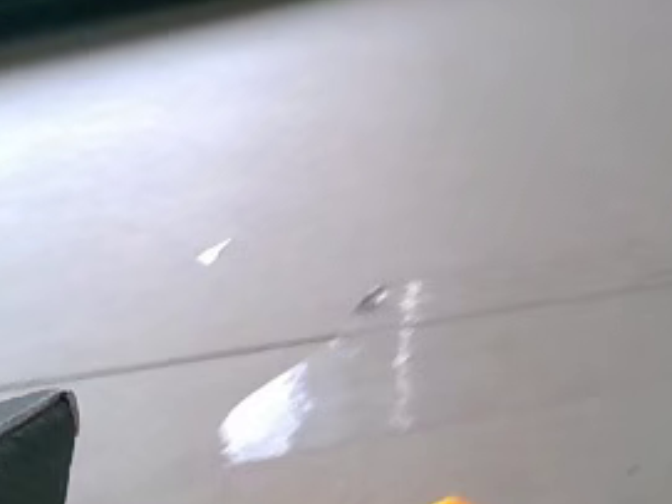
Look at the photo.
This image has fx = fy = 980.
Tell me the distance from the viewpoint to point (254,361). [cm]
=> 23.2 cm.
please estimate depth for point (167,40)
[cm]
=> It's about 43.5 cm away.
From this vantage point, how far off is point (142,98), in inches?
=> Around 14.7 in.
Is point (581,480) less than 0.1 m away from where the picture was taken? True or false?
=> False.
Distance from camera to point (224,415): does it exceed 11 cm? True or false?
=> True.
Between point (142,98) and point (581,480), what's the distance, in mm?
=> Roughly 240 mm.
